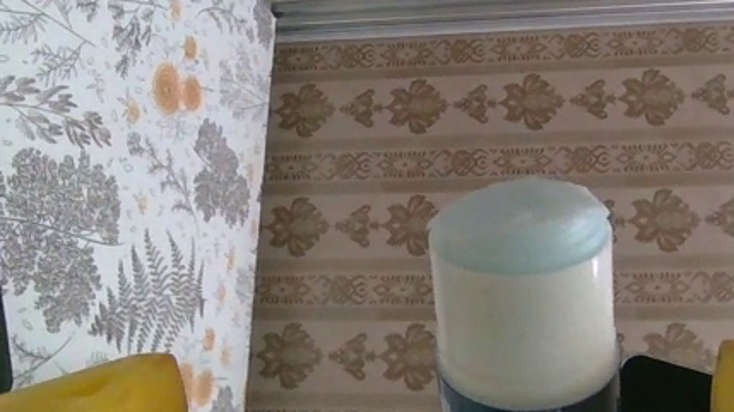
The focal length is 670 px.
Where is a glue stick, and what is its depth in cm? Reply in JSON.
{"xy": [526, 349], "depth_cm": 7.8}
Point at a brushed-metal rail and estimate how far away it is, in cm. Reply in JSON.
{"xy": [613, 0], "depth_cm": 78.2}
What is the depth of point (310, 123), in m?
0.803
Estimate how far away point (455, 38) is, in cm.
81.3
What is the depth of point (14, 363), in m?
0.351
